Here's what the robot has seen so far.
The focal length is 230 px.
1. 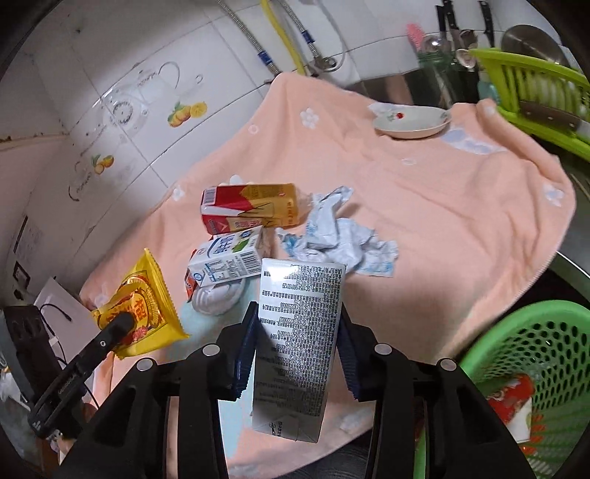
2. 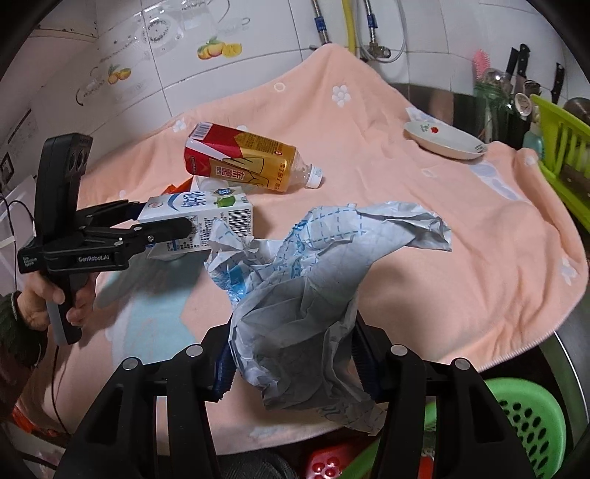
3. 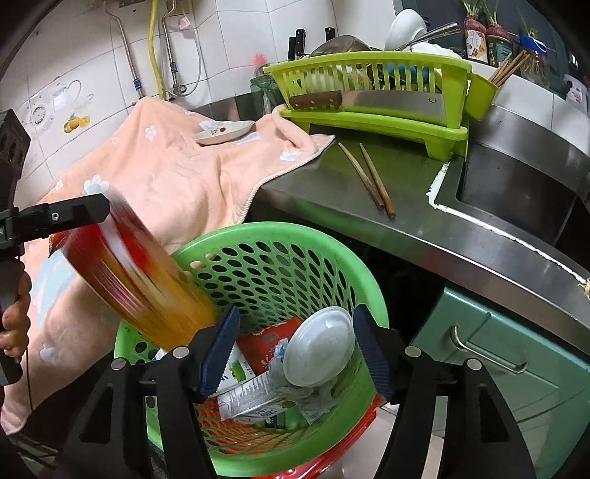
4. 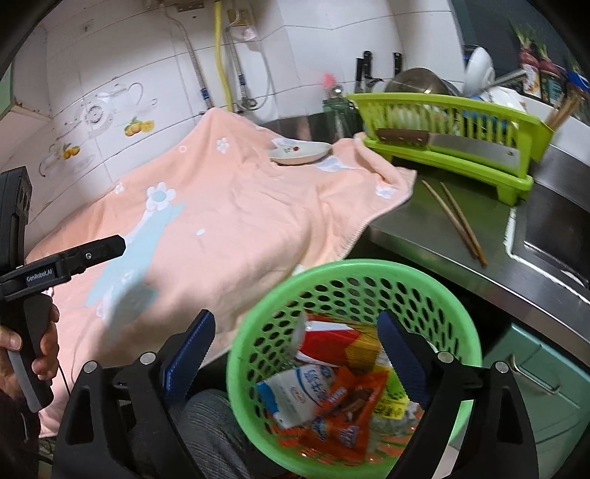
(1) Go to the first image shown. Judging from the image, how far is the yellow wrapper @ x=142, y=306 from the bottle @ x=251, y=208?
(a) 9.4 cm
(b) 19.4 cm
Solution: (b)
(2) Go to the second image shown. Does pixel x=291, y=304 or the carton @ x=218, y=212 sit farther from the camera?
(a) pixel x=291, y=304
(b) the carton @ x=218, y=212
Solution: (b)
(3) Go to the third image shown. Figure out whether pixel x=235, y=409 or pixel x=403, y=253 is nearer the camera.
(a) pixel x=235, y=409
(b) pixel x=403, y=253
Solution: (b)
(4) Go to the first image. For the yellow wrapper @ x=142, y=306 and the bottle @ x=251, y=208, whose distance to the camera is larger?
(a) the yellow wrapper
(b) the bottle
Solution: (b)
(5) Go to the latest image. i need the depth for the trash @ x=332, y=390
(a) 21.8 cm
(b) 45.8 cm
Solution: (a)
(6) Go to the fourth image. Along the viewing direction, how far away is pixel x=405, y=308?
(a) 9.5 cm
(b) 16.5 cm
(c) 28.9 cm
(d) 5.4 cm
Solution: (c)
